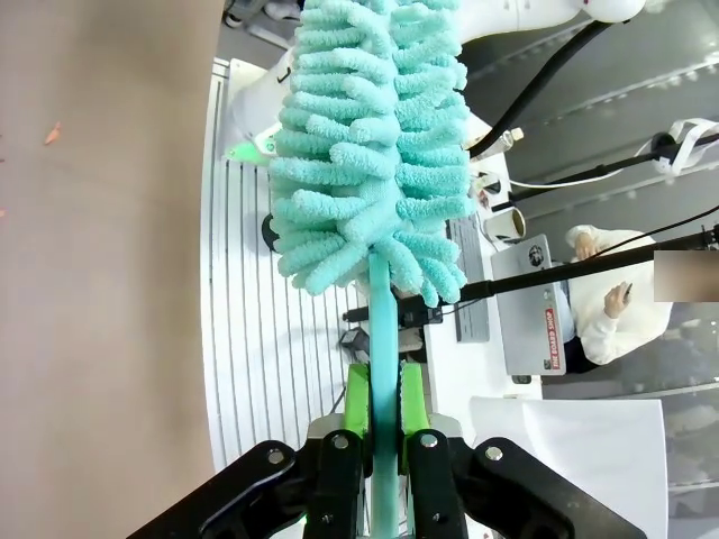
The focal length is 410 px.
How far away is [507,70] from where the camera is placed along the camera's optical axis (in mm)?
2497

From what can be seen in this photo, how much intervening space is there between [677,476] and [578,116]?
2309 millimetres

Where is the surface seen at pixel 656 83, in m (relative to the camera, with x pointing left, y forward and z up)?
(-1.750, 1.756, 1.132)

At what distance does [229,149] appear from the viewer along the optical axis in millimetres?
707

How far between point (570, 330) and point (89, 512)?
1.650m

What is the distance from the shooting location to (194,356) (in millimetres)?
462

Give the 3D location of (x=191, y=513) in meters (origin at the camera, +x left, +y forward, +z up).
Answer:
(0.035, 0.070, -0.050)

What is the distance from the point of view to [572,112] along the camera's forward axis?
217.5 centimetres

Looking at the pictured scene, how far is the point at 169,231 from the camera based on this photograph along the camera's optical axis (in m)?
0.468

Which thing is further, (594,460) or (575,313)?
(575,313)

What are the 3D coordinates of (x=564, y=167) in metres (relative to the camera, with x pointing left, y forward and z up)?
(-1.267, 2.254, 0.667)

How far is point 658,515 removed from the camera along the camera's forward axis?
0.519 meters

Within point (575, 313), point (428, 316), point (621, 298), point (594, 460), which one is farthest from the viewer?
point (575, 313)

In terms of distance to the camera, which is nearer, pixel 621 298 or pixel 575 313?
pixel 621 298

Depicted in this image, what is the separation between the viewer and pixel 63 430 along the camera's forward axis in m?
0.328

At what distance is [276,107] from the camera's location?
2.205 ft

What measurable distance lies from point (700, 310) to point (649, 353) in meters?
0.395

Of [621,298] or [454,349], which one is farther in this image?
[621,298]

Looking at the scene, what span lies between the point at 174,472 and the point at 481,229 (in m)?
0.949

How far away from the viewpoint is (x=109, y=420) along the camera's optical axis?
0.370m

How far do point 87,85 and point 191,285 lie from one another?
0.306 meters

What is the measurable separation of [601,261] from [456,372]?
0.525 meters

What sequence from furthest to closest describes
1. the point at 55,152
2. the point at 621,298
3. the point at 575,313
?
1. the point at 575,313
2. the point at 621,298
3. the point at 55,152
